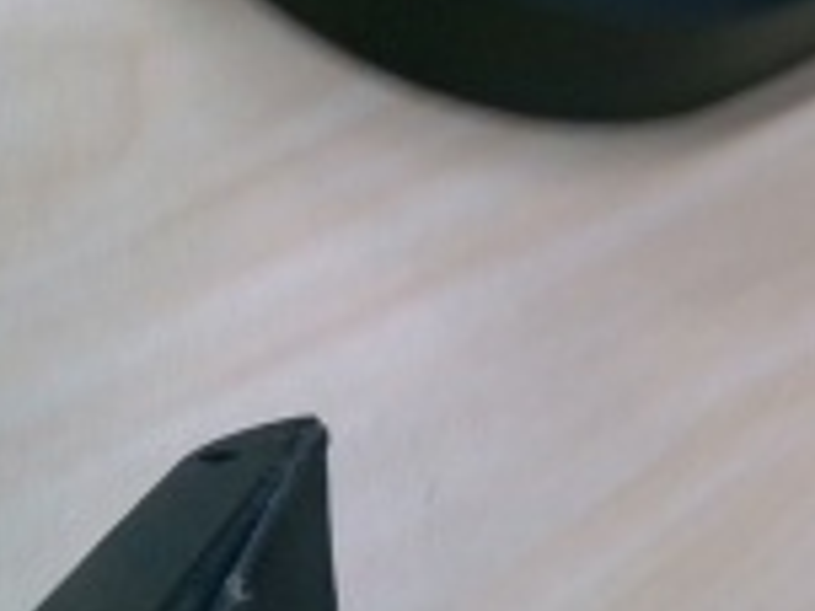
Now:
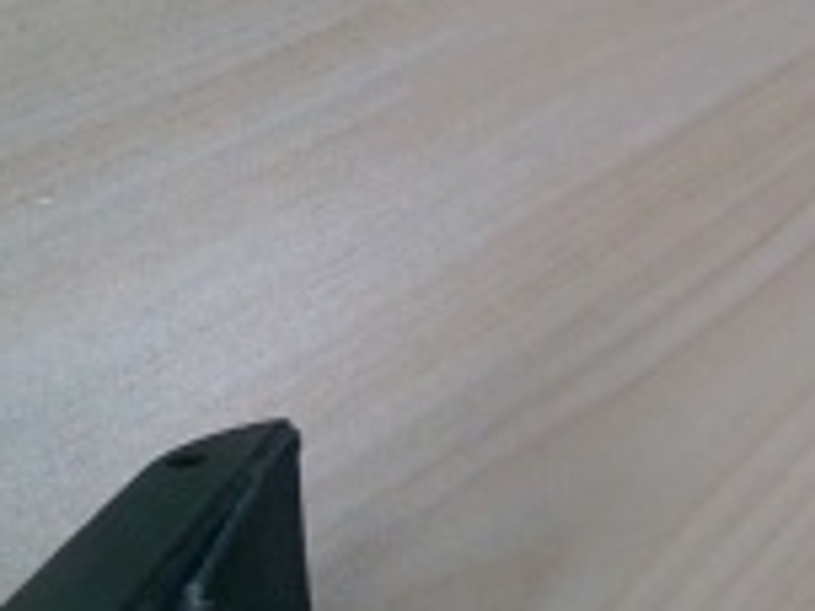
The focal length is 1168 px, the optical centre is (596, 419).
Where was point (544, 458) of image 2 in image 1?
out of view
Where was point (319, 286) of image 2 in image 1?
out of view
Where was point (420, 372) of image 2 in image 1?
out of view
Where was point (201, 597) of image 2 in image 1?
on the gripper
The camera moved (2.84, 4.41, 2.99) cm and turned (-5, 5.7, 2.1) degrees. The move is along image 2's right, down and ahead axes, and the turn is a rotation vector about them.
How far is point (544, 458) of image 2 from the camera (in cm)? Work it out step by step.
Same point in image 1: out of view, so can't triangulate
Depth by eye ≈ 15.3 cm
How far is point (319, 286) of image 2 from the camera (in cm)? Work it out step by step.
Same point in image 1: out of view, so can't triangulate
Depth by eye ≈ 14.8 cm
